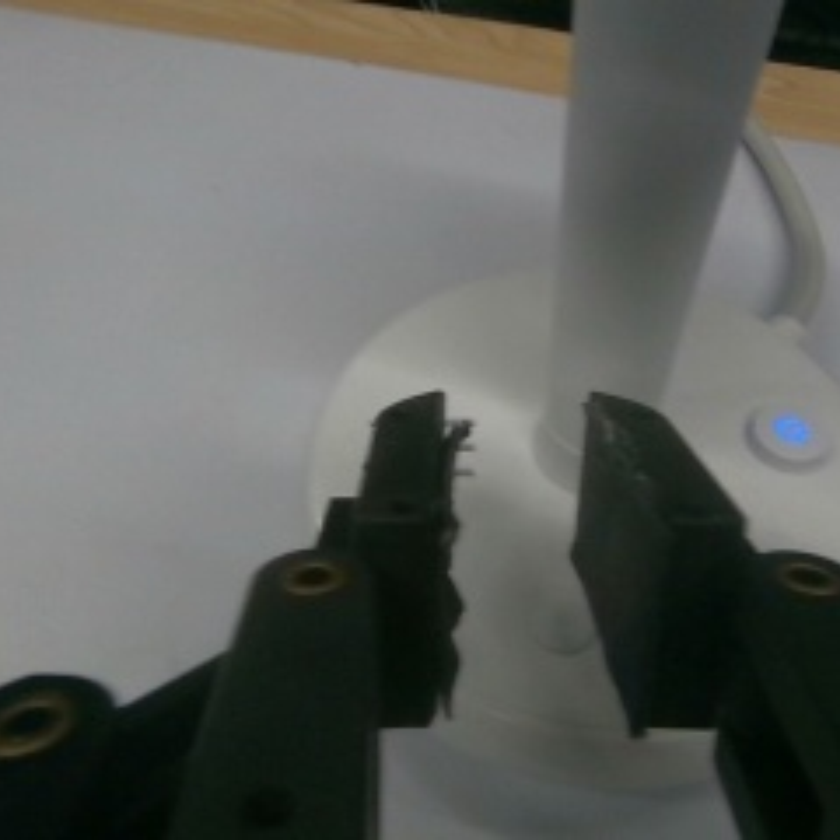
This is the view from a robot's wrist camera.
Please work out how wide the round button at 789,435 is. In m, please. Format: JSON
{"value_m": 0.016}
Looking at this photo, what's the depth of the round button at 789,435, in m? Format: JSON
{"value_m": 0.155}
